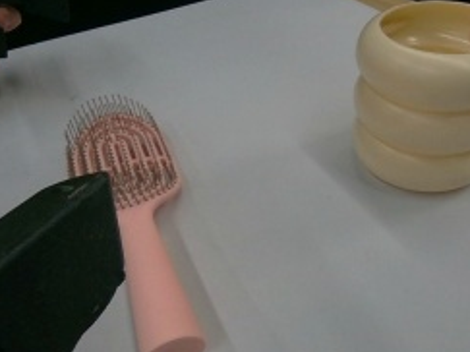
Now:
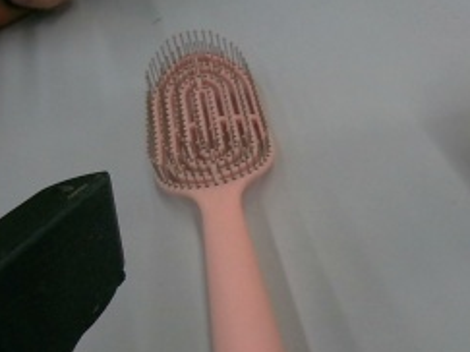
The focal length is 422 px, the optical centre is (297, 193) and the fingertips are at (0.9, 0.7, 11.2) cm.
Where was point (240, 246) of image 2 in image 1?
[153, 246]
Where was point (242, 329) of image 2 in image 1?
[156, 300]
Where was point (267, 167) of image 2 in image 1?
[175, 191]
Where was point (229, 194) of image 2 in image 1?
[142, 211]
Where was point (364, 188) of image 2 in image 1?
[258, 198]
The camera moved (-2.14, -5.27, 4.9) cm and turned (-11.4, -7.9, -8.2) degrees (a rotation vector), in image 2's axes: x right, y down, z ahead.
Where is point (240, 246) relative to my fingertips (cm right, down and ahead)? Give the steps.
Match in image 1: (153, 246)
Lens distortion: small
Without the rotation = (153, 246) rotated by (11.4, 7.9, 8.2) degrees = (216, 145)
Shift in y = 145 − 246 = -101 px
Pixels from centre = 145 − 193 = -48 px
Depth = (focal length × move down − pixels from centre × move ahead) / shift = (422 × (-5.27) − (-48) × 4.9) / (-101) = (-2223.94 − (-235.2)) / (-101) = -1988.74 / (-101) = 19.7 cm
Right of the camera = (x − centre x) × depth / focal length = (240 − 297) × 19.7 / 422 = -2.7 cm
Down from the camera = (y − centre y) × depth / focal length = (246 − 193) × 19.7 / 422 = 2.5 cm
From the fingertips = (right, down, depth) − fingertips = (-2.7, 2.5, 19.7) − (0.9, 0.7, 11.2) = (-3.6, 1.8, 8.5) cm
Between the fingers? no
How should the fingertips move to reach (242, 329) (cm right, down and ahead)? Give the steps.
Match in image 1: (156, 300)
Lens distortion: small
Without the rotation = (156, 300) rotated by (11.4, 7.9, 8.2) degrees = (214, 196)
Shift in y = 196 − 329 = -133 px
Pixels from centre = 196 − 193 = 3 px
Depth = (focal length × move down − pixels from centre × move ahead) / shift = (422 × (-5.27) − 3 × 4.9) / (-133) = (-2223.94 − 14.7) / (-133) = -2238.64 / (-133) = 16.8 cm
Right of the camera = (x − centre x) × depth / focal length = (242 − 297) × 16.8 / 422 = -2.2 cm
Down from the camera = (y − centre y) × depth / focal length = (329 − 193) × 16.8 / 422 = 5.4 cm
From the fingertips = (right, down, depth) − fingertips = (-2.2, 5.4, 16.8) − (0.9, 0.7, 11.2) = (-3.1, 4.7, 5.6) cm
Between the fingers? no
